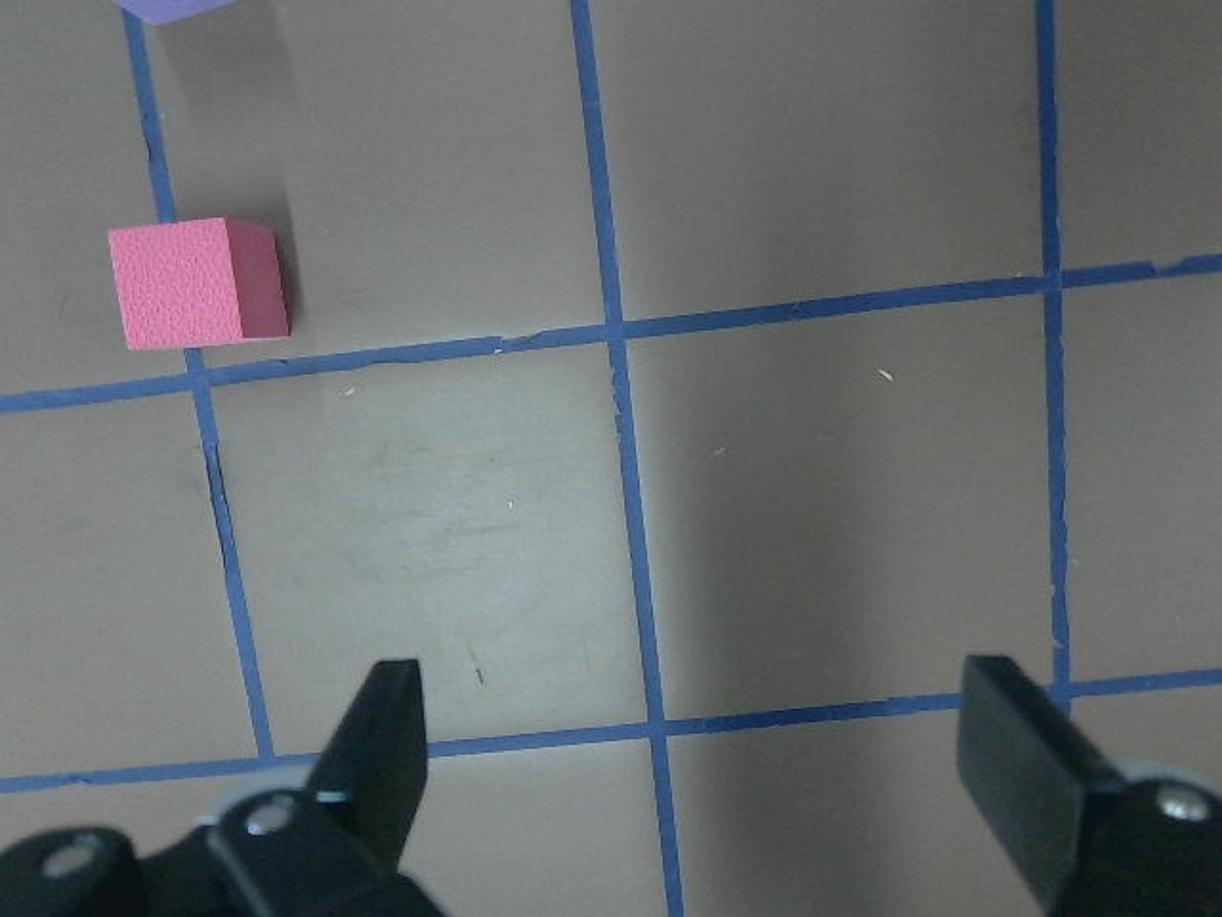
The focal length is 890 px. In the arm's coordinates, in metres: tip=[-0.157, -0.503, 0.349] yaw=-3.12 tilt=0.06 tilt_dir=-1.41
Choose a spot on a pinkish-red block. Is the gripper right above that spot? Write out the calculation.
Pinkish-red block: at (197, 281)
Going straight down, the gripper lands at: (667, 432)
Offset right in the image ≈ -0.233 m
Offset up in the image ≈ 0.086 m
Image right, in the arm's axes = (cos(yaw), sin(yaw)) = (cos(-3.12), sin(-3.12)) = (-1.000, -0.022)
Image up, in the arm's axes = (-sin(yaw), cos(yaw)) = (0.022, -1.000)
Move = offset right × image right + offset up × image up = -0.233 × (-1.000, -0.022) + 0.086 × (0.022, -1.000) = (0.235, -0.081) m
Goal = tip + move = (-0.157, -0.503) + (0.235, -0.081) = (0.078, -0.584) m
Distance to move = √(0.235² + (-0.081)²) = 0.249 m
Lined up (within 0.02 m)? 0.249 ≥ 0.02, so no
